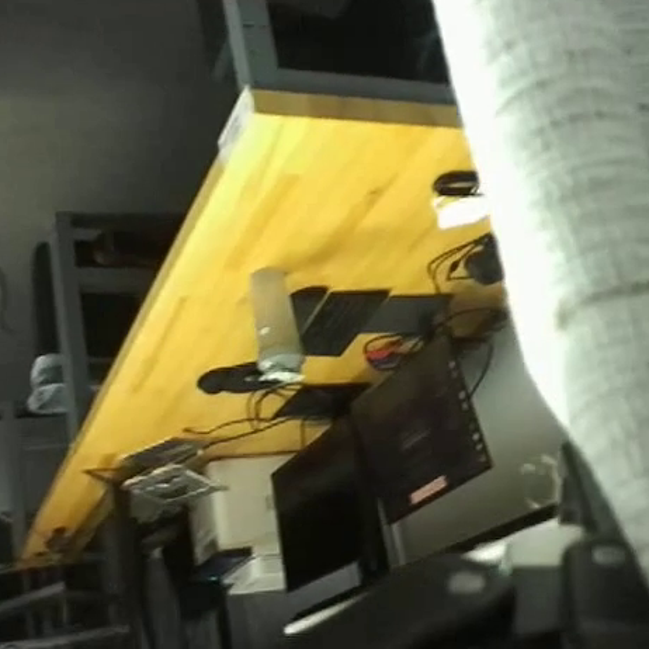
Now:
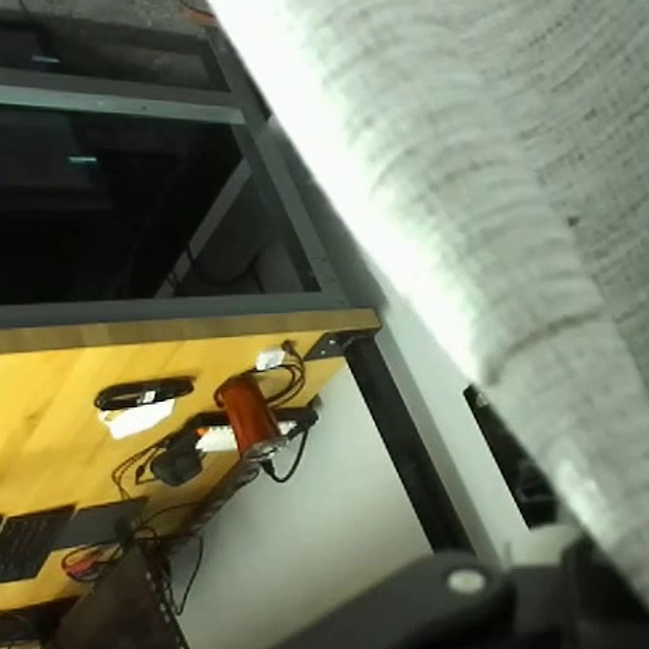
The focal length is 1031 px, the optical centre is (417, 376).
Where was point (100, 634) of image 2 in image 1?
[395, 414]
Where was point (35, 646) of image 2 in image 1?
[326, 424]
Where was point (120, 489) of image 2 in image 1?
[432, 282]
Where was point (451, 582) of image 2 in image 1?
on the gripper
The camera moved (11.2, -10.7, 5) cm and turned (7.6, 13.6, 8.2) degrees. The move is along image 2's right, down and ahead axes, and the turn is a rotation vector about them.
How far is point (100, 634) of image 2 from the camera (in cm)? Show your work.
In image 1: (395, 414)
Lens distortion: small
With the camera's turn undone = (395, 414) rotated by (-7.6, -13.6, -8.2) degrees = (159, 577)
Parallax in x = 159 - 100 = 59 px
Pixels from centre = 159 - 417 = -258 px
Depth = (focal length · move right - pixels from centre · move ahead) / parallax = (1031 · 11.2 - (-258) · 5) / 59 = (11547.2 - (-1290)) / 59 = 12837.2 / 59 = 217.6 cm
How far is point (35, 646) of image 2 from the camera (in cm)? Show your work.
In image 1: (326, 424)
Lens distortion: small
With the camera's turn undone = (326, 424) rotated by (-7.6, -13.6, -8.2) degrees = (85, 601)
Parallax in x = 85 - 35 = 50 px
Pixels from centre = 85 - 417 = -332 px
Depth = (focal length · move right - pixels from centre · move ahead) / parallax = (1031 · 11.2 - (-332) · 5) / 50 = (11547.2 - (-1660)) / 50 = 13207.2 / 50 = 264.1 cm
